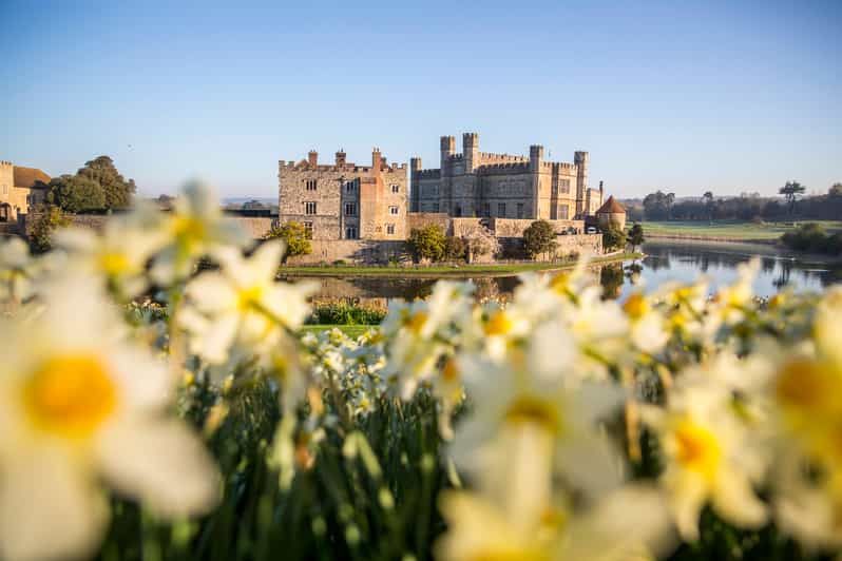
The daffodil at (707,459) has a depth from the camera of 323 mm.
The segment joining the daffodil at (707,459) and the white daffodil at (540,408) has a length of 79 mm.
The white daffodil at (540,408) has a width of 81 mm.
